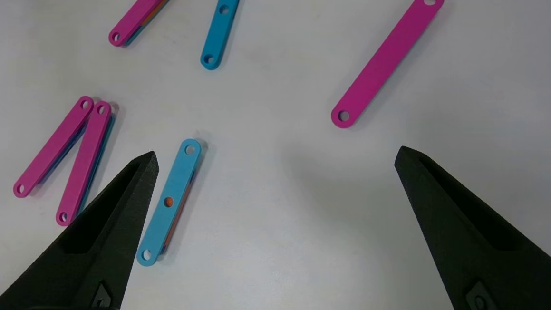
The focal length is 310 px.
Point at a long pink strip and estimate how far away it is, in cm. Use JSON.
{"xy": [74, 192], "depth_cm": 30.1}
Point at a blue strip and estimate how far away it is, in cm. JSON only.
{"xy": [218, 30], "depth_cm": 28.8}
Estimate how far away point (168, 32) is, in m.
0.312
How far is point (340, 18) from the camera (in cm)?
26.9
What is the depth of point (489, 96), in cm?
23.1
